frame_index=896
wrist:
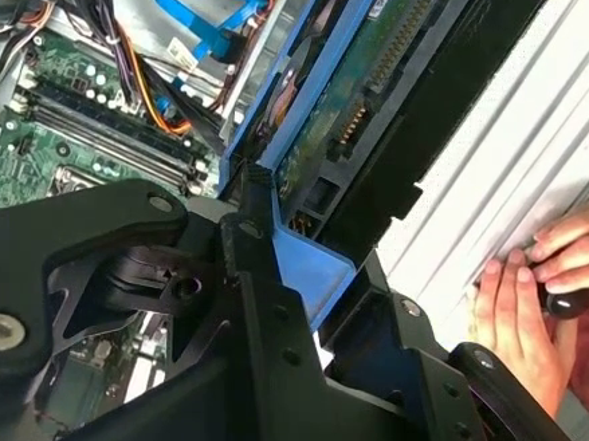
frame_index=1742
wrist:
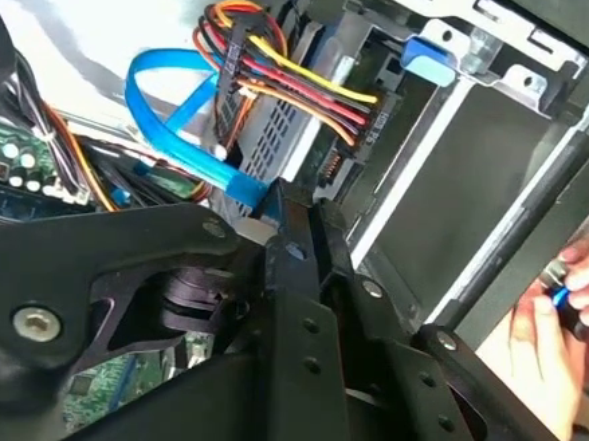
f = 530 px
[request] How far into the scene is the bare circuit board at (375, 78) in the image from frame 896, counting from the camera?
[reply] 12.6 cm
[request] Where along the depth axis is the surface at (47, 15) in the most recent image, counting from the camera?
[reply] 27.6 cm
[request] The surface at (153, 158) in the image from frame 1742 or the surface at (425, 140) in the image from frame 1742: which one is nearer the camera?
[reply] the surface at (425, 140) in the image from frame 1742
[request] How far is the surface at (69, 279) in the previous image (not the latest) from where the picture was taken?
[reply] 9.4 cm
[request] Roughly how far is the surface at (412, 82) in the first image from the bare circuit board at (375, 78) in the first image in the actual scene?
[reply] 0.9 cm
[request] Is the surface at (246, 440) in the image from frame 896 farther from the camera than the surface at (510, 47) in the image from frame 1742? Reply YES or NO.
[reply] NO
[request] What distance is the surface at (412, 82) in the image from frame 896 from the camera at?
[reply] 12.3 cm
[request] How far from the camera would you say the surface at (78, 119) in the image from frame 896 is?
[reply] 41.8 cm
